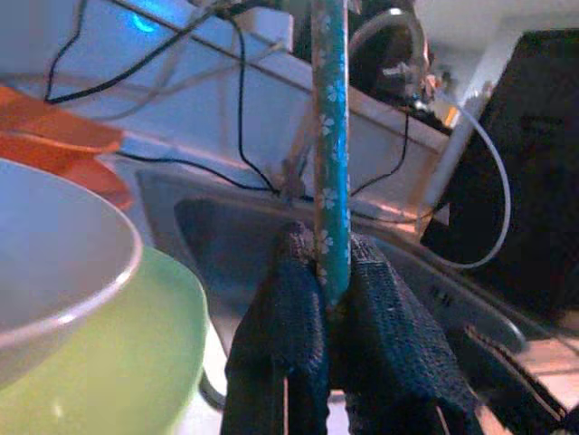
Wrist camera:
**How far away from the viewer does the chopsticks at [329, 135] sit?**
0.072 m

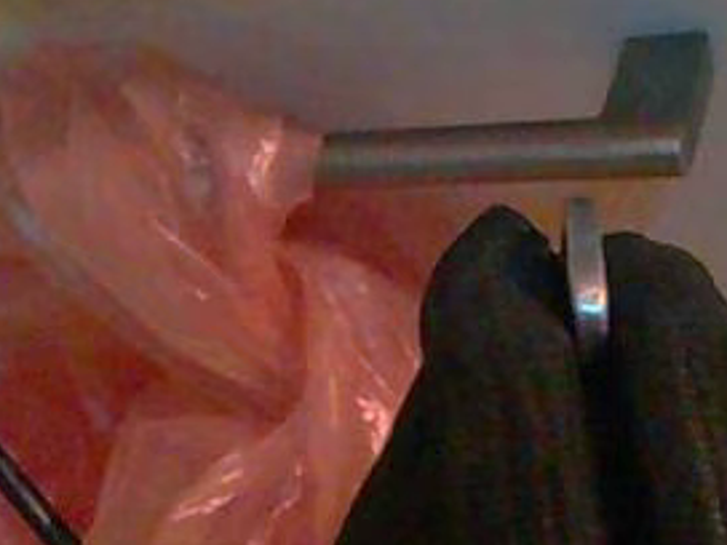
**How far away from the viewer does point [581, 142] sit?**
0.181 m

